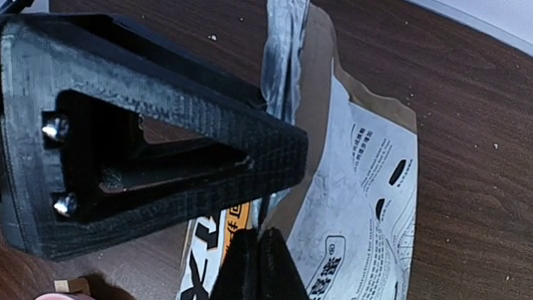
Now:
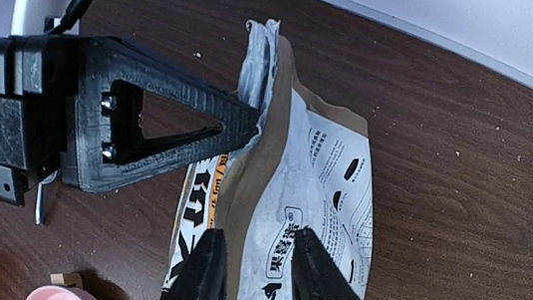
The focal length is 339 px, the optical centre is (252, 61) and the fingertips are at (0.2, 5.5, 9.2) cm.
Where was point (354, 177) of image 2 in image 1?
[399, 182]
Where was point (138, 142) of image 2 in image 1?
[135, 152]
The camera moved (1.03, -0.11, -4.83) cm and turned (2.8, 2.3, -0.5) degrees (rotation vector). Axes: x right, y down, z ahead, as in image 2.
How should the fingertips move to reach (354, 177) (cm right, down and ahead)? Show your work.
Same point in image 1: (399, 182)
Lens distortion: too large to triangulate
Estimated depth ≈ 23.9 cm
Right of the camera ≈ 7.7 cm
Down from the camera ≈ 8.8 cm
Offset = (right, down, depth) - fingertips = (7.7, 8.8, 23.9) - (0.2, 5.5, 9.2) = (7.5, 3.3, 14.7) cm
Would the fingertips close on that exact spot? no
